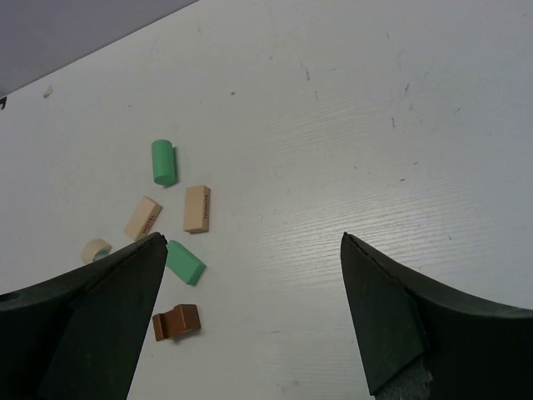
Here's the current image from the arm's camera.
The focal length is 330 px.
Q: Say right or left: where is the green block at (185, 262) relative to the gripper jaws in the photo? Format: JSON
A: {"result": "left"}
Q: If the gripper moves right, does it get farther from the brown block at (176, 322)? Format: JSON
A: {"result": true}
